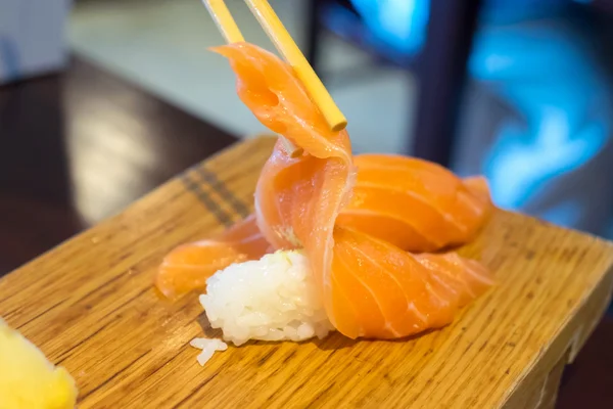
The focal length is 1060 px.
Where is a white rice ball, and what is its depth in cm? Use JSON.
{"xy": [267, 300], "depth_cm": 36.6}
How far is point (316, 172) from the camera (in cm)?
37.7
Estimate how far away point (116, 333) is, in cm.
37.3
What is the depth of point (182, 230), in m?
0.43
